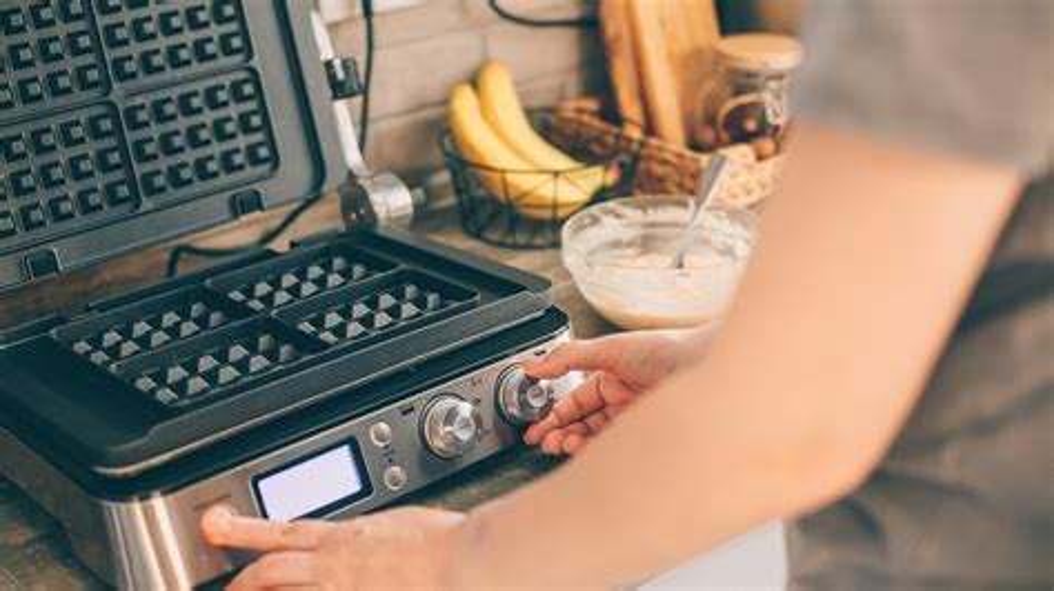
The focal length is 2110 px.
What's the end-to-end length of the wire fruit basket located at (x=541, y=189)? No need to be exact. 0.2 metres
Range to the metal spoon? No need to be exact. 2.2 metres
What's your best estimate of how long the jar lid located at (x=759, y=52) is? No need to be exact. 0.1 metres
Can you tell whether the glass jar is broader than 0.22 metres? no
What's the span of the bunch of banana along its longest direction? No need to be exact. 0.2 metres
